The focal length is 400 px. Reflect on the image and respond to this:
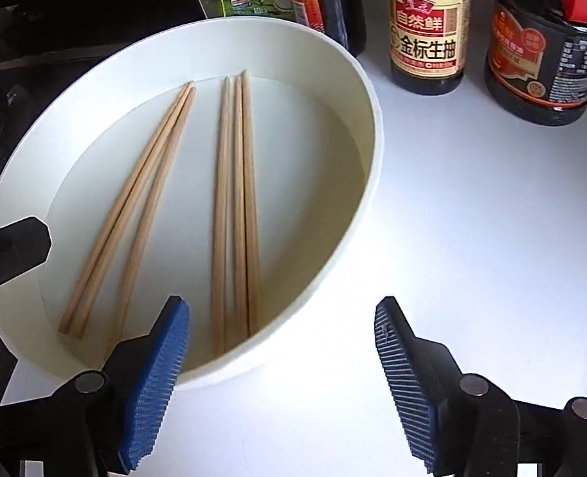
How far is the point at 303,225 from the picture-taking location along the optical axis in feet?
0.797

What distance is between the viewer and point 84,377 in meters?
0.076

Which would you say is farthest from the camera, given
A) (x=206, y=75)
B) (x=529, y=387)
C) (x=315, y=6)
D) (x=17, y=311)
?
(x=206, y=75)

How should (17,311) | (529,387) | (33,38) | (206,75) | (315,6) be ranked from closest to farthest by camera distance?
1. (529,387)
2. (17,311)
3. (315,6)
4. (206,75)
5. (33,38)

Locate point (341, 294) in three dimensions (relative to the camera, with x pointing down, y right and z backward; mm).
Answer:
(35, 30, -243)

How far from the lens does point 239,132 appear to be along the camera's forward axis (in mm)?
284

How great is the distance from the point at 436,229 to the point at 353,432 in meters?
0.138

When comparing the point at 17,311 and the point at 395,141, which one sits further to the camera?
the point at 395,141

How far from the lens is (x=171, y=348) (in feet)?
0.328

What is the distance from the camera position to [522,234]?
23.4cm

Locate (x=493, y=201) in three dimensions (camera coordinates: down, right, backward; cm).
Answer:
(-2.4, 13.9, -24.9)

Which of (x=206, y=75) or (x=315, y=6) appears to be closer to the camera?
(x=315, y=6)

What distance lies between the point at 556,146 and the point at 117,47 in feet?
1.735

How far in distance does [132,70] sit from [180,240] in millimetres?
176

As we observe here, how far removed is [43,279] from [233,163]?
0.176 metres

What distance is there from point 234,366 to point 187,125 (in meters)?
0.219

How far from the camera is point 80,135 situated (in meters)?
0.315

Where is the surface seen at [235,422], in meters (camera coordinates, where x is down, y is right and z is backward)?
(0.110, -0.034, -0.216)

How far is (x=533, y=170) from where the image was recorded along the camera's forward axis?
253 millimetres

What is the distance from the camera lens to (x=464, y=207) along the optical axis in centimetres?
25.3

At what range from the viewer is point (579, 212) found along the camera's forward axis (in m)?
0.229

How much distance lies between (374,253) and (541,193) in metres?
0.133

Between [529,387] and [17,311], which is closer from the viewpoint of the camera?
[529,387]
